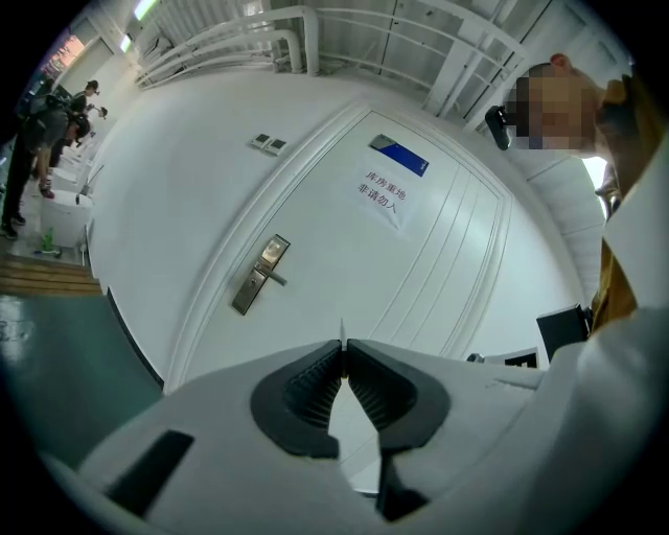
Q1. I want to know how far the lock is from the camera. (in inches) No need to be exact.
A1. The lock is at a depth of 22 inches.

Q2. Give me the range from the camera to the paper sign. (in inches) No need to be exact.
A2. The paper sign appears at a camera distance of 23 inches.

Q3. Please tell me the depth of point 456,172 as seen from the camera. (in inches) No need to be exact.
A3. Relative to the camera, point 456,172 sits at a depth of 24 inches.

